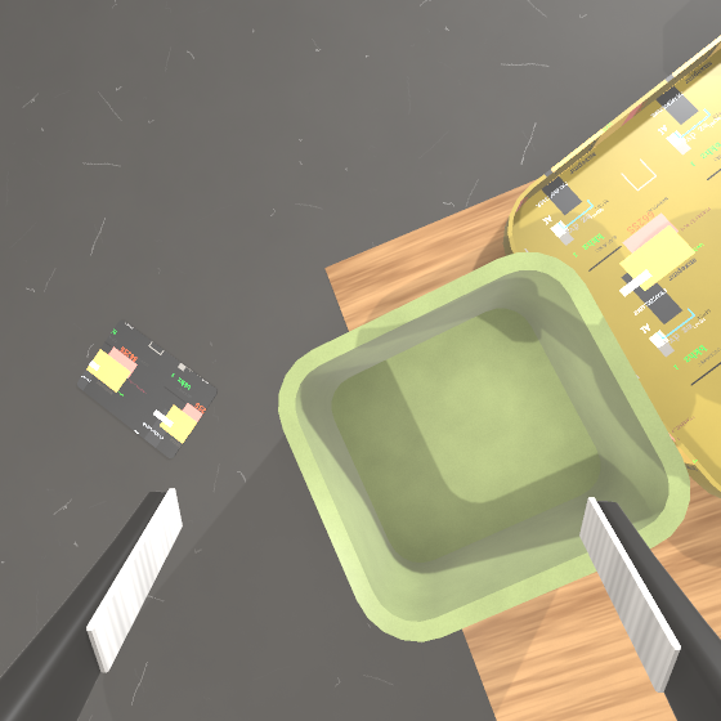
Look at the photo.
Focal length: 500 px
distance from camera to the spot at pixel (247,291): 32.6cm
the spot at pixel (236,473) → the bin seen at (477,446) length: 15.0cm
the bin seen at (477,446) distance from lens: 29.2cm
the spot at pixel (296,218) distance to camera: 32.6cm
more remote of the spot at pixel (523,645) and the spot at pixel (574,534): the spot at pixel (523,645)
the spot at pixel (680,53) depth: 30.2cm
